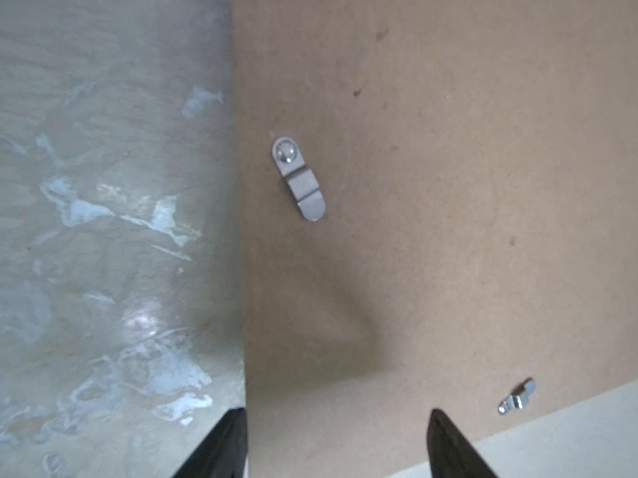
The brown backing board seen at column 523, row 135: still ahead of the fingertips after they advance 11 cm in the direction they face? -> No.
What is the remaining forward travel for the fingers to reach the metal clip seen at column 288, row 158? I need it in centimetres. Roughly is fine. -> About 4 cm.
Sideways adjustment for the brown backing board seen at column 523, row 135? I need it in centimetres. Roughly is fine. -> Right by 8 cm.
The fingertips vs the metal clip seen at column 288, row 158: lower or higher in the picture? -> Lower.
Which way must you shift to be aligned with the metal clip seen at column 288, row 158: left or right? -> Left.
